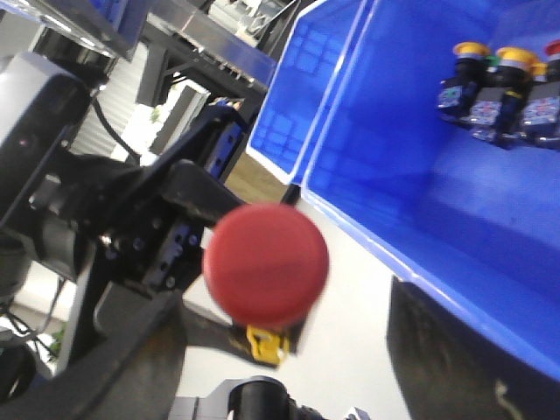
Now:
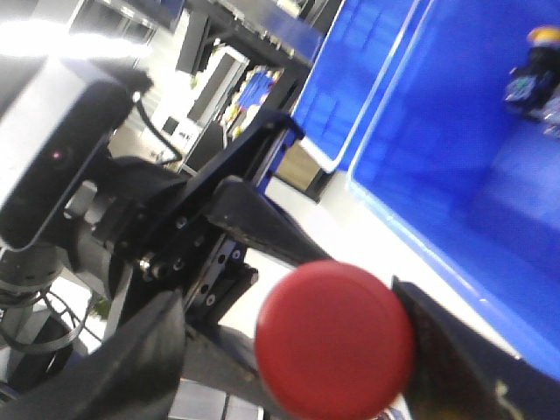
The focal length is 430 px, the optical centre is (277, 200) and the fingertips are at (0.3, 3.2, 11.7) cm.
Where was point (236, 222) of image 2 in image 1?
[188, 197]
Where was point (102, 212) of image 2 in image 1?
[65, 198]
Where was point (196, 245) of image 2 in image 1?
[154, 227]
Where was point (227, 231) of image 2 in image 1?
[181, 207]
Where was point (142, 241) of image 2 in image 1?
[103, 221]
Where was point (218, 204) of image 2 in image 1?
[171, 183]
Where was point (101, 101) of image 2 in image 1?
[62, 93]
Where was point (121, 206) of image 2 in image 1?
[82, 190]
